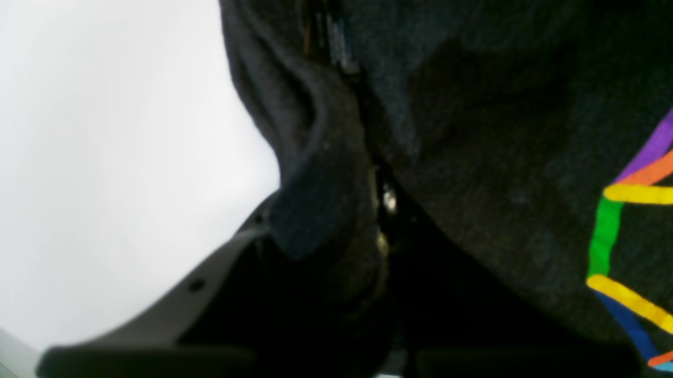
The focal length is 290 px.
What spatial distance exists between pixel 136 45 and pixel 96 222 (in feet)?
0.36

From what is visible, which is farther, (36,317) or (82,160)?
(36,317)

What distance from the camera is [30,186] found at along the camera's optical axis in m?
0.16

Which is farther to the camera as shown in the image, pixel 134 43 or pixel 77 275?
pixel 77 275

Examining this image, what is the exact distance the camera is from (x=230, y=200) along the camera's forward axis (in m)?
0.16

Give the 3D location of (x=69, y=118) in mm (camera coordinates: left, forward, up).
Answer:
(132, 136, 36)

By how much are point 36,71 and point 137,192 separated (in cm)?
6.8

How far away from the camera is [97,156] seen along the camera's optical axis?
5.70 inches

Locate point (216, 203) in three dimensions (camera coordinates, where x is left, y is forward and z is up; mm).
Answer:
(71, 160, -6)

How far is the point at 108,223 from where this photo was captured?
6.59 inches

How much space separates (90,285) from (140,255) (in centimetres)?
5.6

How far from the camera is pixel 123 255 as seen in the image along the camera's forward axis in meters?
0.18

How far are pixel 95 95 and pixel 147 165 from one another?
0.123 feet

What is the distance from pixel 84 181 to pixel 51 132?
28mm

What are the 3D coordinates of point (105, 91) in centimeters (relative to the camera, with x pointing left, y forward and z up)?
(10.9, 13.0, 4.6)

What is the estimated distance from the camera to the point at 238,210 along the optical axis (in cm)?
16.1

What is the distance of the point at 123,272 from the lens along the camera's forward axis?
185 millimetres

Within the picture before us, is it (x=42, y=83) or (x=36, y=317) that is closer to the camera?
(x=42, y=83)

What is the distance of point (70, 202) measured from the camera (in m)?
0.16

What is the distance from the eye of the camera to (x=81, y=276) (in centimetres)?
19.1

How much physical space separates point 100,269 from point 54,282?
0.05 metres
